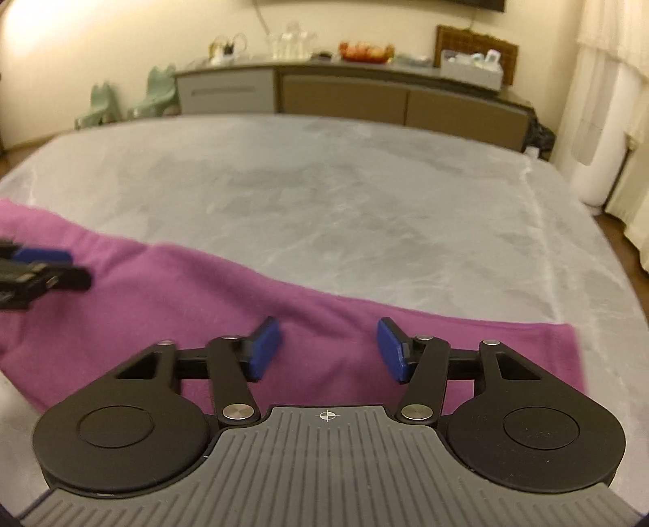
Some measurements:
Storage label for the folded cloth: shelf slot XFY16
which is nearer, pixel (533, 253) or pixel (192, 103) pixel (533, 253)
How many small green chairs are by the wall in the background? There are two small green chairs by the wall.
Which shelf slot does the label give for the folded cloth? Slot XFY16
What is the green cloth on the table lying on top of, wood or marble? The cloth is purple rather than green, and it lies on a marble-look surface.
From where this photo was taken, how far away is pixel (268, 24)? 118 centimetres
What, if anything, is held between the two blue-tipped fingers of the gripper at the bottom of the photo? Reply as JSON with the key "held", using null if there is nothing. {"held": null}
